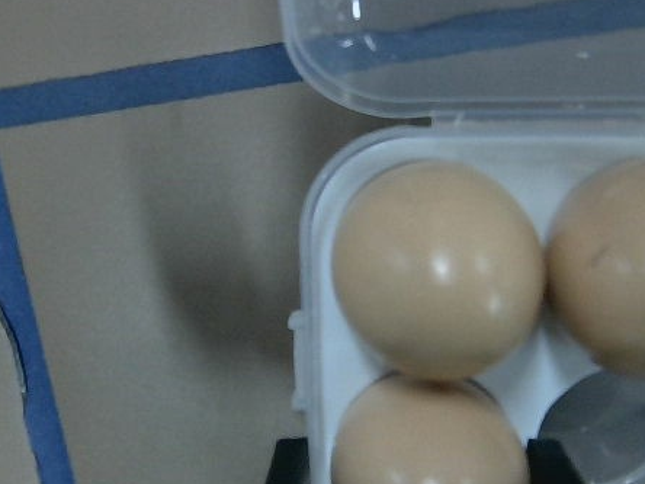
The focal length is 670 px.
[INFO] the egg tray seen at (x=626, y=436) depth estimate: 17.1 cm
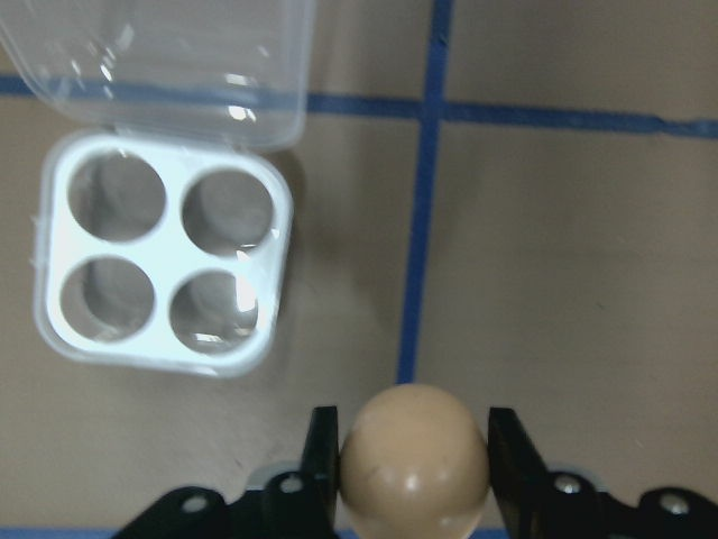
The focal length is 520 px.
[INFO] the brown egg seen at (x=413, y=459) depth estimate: 13.0 cm
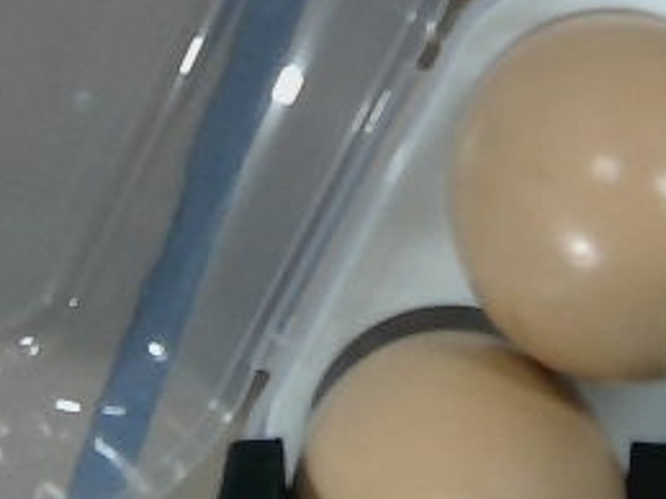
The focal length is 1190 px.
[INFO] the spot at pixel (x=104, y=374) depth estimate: 21.2 cm
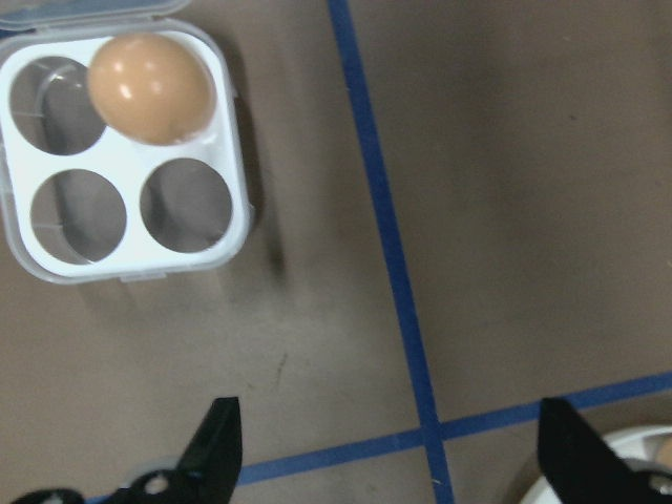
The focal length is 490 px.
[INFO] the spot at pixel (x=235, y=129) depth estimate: 21.4 cm
